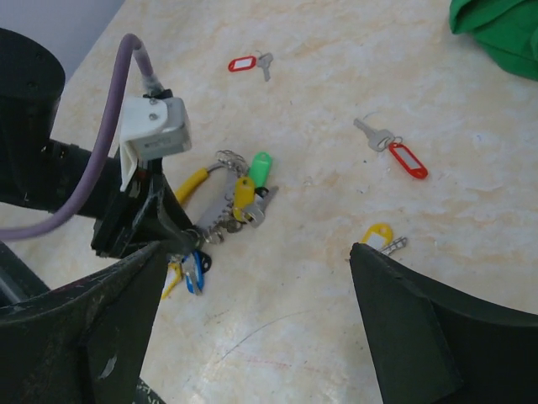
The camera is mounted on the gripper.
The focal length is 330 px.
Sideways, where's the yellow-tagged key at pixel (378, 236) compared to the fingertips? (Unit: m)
right by 0.104m
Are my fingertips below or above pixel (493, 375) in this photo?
above
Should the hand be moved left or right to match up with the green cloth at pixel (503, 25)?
right
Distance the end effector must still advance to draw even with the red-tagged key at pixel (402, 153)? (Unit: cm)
16.0cm
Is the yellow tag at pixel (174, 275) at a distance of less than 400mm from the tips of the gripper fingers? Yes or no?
yes
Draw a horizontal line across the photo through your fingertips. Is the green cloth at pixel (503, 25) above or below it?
above
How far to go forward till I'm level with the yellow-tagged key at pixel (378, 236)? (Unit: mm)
91mm
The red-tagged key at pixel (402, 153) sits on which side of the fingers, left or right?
right
